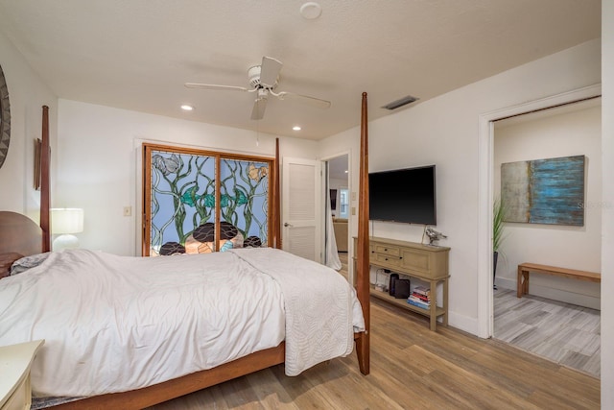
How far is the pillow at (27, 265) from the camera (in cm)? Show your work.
Endpoints: (9, 269), (50, 253)
Real size ~ 28.2 cm
Size in the image = sqrt((50 - 9)**2 + (269 - 253)**2) = 44 px
Focal length ~ 260 px
Distance = focal length * real size / size in the image = 260 * 28.2 / 44 = 166.6 cm
